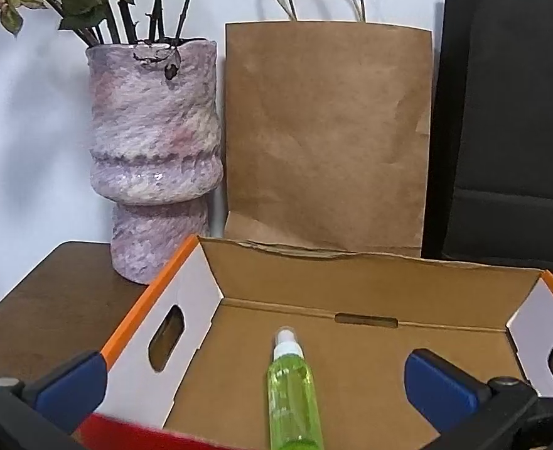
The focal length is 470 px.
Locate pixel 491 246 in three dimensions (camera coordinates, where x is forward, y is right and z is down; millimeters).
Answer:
(423, 209, 19)

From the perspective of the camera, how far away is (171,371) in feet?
1.07

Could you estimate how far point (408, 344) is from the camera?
1.312 feet

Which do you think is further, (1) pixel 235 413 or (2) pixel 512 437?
(1) pixel 235 413

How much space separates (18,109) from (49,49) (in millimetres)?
94

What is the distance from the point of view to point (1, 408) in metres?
0.07

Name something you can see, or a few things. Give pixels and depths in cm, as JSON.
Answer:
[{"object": "open cardboard box", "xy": [373, 284], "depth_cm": 41.8}, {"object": "black paper bag", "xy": [552, 133], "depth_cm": 38.0}, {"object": "green spray bottle", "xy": [294, 394], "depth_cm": 29.7}, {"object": "brown paper bag", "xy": [326, 139], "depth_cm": 45.1}]

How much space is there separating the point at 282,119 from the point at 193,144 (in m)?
0.09

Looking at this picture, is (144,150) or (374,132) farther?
(374,132)

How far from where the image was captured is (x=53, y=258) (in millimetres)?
519

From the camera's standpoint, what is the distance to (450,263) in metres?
0.40

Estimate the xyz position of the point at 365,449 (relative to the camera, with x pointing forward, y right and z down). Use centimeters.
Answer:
(29.2, 6.2, 15.3)

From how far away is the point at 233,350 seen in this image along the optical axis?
0.38 m

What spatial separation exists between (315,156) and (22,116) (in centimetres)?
38.5

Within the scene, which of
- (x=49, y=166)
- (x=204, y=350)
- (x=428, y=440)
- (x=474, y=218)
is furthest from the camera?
(x=49, y=166)

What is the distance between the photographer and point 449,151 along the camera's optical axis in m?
0.42

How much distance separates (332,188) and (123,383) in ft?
0.92

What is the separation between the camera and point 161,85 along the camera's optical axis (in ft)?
1.27
